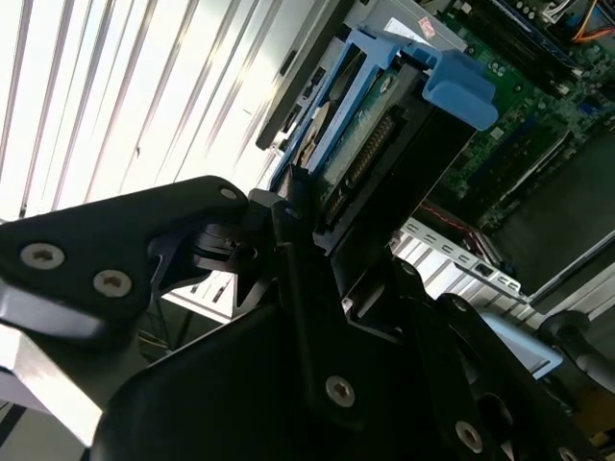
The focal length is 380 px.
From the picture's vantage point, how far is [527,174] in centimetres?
42.2

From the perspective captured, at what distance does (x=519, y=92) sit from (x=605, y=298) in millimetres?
418

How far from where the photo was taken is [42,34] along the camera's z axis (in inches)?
17.26

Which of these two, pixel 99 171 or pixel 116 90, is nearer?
pixel 116 90

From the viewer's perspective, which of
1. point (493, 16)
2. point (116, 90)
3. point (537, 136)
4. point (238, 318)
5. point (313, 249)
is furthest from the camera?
point (116, 90)

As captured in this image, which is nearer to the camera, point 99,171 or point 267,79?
point 267,79

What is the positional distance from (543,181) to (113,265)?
21.84 inches

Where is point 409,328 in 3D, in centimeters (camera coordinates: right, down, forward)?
(2.5, 2.4, 9.2)

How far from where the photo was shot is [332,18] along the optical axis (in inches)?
10.76

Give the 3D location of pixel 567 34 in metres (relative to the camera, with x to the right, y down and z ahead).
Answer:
(0.274, -0.204, 0.394)

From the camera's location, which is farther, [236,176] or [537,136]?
[236,176]

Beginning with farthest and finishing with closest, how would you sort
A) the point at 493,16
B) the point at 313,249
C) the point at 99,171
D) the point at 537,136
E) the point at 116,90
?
the point at 99,171 > the point at 116,90 > the point at 537,136 > the point at 493,16 > the point at 313,249

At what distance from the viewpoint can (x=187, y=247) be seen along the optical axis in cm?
10.3

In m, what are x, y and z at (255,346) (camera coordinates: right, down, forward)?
(-0.010, 0.023, 0.074)

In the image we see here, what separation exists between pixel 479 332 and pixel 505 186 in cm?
38.0

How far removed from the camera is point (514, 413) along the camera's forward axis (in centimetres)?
8.9

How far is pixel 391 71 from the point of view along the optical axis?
12.1 cm

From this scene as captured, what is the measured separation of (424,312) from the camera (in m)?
0.098

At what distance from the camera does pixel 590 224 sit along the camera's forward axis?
393 mm

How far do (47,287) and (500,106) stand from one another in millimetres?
502

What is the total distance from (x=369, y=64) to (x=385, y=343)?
0.098 m

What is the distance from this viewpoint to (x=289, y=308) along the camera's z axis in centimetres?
8.1

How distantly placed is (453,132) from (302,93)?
0.718 feet
